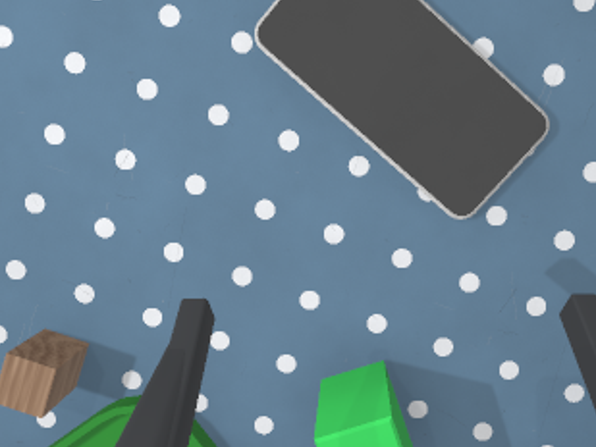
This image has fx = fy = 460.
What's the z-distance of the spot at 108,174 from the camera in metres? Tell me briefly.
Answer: It's roughly 0.26 m from the lens.
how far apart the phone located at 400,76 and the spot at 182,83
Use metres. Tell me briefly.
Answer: Straight line: 0.11 m.
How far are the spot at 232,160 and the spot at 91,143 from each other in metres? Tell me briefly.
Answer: It comes to 0.08 m.
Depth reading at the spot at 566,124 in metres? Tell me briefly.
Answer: Close to 0.23 m.
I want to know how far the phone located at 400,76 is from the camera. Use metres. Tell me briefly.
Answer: The phone located at 400,76 sits about 0.23 m away.
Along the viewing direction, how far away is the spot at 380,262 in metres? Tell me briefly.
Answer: I'd estimate 0.25 m.
